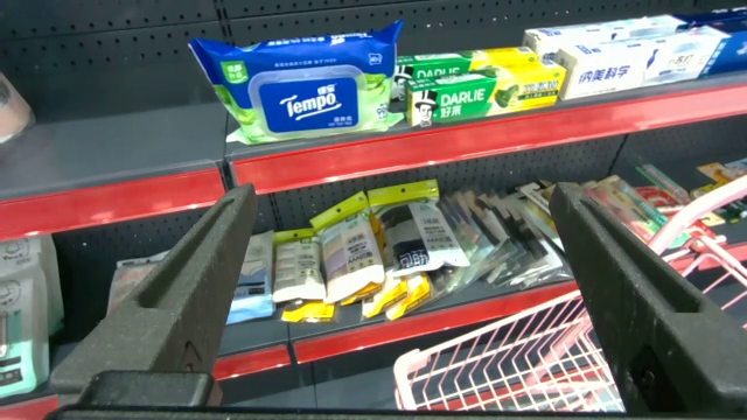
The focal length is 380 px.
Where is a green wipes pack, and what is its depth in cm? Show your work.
Position in the image: (301, 86)
Opposite edges: (216, 91), (391, 76)
Size in the image = sqrt((391 - 216)^2 + (91 - 76)^2) = 176 px
Actual size ≈ 17.8 cm
Depth = focal length * actual size / size in the image = 380 * 17.8 / 176 = 38.4 cm
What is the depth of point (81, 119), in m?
0.475
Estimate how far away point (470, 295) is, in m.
0.903
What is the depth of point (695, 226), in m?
0.813
